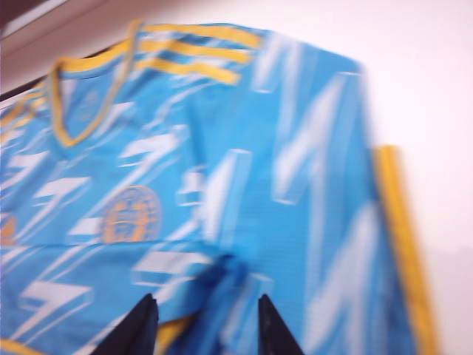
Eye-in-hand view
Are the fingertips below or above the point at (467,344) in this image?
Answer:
above
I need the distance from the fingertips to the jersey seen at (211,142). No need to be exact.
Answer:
189 millimetres
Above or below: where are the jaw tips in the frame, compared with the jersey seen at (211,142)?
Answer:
below
